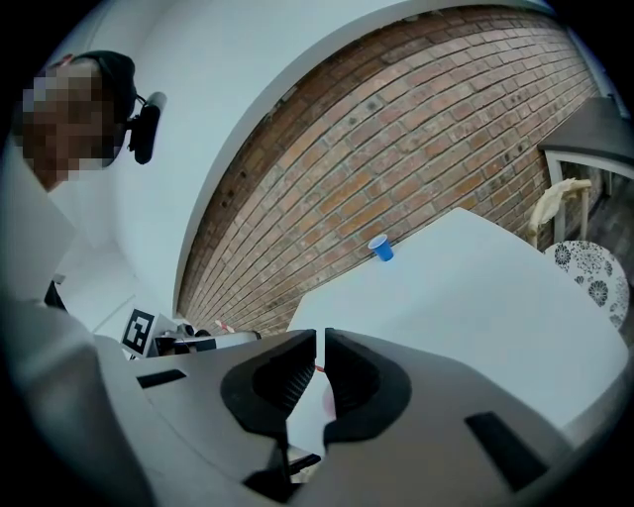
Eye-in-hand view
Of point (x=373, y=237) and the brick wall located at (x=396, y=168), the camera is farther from point (x=373, y=237).
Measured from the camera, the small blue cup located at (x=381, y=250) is 50 cm away.
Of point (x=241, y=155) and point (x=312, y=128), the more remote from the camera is point (x=241, y=155).
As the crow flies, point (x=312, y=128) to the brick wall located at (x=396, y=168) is 34 cm.
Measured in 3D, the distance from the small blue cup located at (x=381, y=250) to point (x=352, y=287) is 18 cm.
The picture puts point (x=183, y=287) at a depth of 128 cm.
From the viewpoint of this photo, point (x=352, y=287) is 56 cm away.
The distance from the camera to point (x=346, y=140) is 45 cm.
